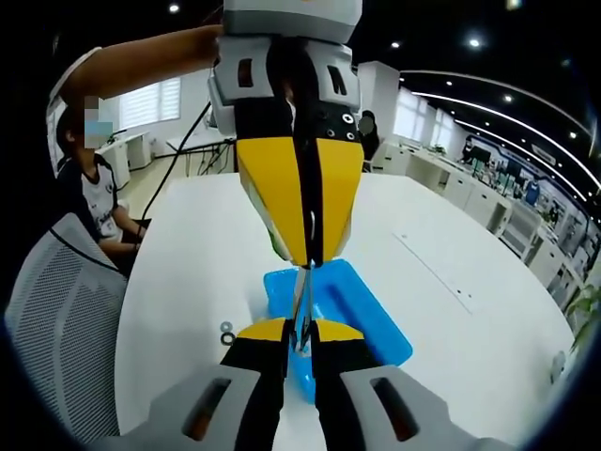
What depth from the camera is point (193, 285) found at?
26.2 cm

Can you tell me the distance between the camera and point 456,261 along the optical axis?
388 millimetres

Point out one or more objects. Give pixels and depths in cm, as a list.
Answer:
- tweezers (305, 292): 8.8 cm

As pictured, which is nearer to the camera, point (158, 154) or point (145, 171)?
point (145, 171)

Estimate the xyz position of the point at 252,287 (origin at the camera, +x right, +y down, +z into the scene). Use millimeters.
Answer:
(-75, 87, 279)

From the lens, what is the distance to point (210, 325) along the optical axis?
0.702 feet

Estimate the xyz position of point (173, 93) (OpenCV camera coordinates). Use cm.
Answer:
(-272.8, -287.0, 277.7)

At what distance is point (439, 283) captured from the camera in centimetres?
32.2

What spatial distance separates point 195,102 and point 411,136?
5.418m

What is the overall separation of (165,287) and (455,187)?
278.8 centimetres

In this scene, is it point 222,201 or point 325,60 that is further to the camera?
point 222,201

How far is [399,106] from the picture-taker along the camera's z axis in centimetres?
386.2

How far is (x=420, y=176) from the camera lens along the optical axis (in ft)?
9.080

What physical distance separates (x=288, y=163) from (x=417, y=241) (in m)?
0.485

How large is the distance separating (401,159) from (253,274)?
126.78 inches

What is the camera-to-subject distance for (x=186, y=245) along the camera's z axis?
33.3 centimetres

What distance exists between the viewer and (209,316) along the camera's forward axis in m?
0.225
